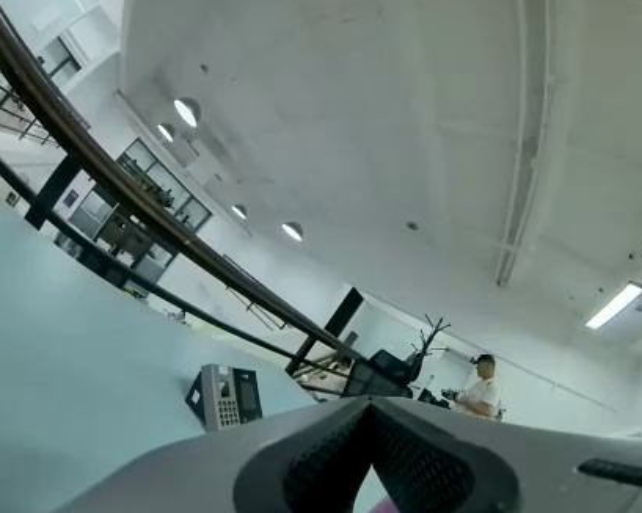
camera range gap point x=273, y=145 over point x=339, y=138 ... 3.2 feet
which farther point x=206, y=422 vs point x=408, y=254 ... point x=408, y=254
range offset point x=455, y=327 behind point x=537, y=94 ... 7.8 feet
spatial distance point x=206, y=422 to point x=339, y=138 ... 12.9 feet
